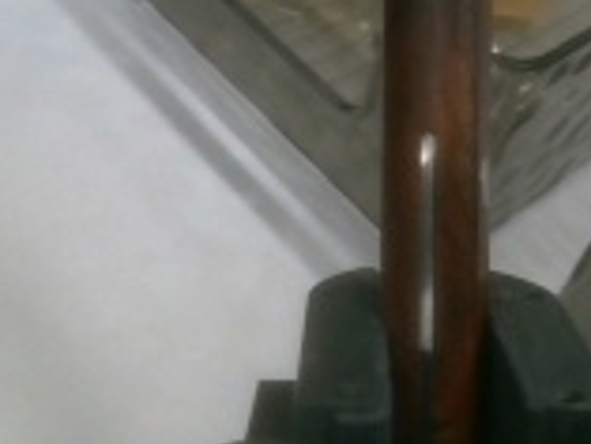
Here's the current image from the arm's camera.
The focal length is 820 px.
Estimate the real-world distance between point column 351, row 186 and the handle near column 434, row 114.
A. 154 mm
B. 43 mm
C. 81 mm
A
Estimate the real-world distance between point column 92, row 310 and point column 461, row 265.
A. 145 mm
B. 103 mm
A
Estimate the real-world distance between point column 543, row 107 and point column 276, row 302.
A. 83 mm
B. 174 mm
A
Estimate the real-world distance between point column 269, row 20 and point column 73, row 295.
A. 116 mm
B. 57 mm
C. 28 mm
A
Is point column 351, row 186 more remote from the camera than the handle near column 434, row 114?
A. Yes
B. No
A
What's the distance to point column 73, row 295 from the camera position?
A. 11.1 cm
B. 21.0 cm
B
